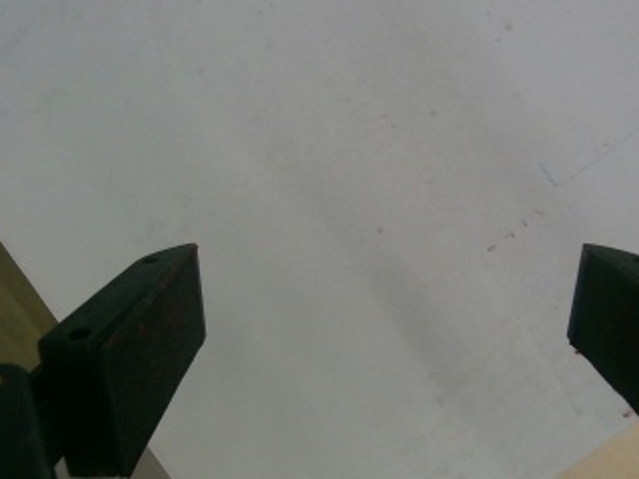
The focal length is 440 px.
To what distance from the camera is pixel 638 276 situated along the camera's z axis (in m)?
0.076

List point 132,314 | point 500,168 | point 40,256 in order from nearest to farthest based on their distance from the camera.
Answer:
point 132,314
point 500,168
point 40,256

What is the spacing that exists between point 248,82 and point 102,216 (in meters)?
0.103

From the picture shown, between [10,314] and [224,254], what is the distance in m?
0.214

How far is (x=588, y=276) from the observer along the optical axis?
3.54 inches

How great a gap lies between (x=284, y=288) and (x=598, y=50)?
0.198 metres

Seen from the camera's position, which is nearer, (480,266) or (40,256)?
(480,266)

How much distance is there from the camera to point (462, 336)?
8.53 inches

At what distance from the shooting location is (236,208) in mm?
226

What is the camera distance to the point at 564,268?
0.211 metres

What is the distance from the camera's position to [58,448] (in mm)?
66

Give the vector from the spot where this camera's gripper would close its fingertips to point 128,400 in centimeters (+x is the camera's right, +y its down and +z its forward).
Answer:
(-4.5, 1.9, -4.2)

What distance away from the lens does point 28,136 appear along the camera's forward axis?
0.772ft

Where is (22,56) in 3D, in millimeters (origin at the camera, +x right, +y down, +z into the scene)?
(-154, -95, 234)

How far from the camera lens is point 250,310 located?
0.226 m

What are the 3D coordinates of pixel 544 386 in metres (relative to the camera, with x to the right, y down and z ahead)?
(0.114, 0.075, 0.213)

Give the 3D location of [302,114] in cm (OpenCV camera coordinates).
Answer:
(-0.8, -6.4, 22.2)

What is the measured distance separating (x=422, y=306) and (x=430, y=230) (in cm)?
3.9

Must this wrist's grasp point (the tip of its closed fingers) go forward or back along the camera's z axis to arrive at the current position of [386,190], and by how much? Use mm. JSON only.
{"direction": "forward", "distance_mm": 107}

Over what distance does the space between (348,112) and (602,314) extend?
16.2 cm

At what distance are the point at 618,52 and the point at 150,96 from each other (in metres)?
0.238

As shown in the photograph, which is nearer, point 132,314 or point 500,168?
point 132,314

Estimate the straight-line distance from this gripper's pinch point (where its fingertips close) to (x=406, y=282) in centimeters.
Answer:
11.2

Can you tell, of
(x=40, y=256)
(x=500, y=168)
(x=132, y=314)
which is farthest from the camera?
(x=40, y=256)

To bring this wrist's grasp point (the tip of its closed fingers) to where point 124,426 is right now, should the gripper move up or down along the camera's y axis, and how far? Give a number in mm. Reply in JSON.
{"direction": "down", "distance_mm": 22}

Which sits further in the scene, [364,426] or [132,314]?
[364,426]

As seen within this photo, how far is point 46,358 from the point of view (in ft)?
0.207
